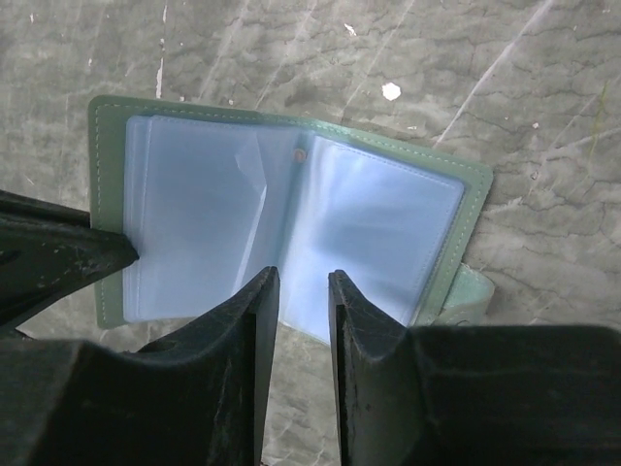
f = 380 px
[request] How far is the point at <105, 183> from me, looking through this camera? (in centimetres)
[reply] Around 13.6 centimetres
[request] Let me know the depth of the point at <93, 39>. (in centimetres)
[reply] Around 20.1 centimetres
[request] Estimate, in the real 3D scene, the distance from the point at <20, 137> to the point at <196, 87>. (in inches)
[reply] Around 5.6 inches
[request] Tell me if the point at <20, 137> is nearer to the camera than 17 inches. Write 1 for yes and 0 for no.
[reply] 1
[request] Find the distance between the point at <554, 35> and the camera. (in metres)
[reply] Around 0.130 metres
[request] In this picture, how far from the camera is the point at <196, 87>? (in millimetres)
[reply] Around 186 millimetres
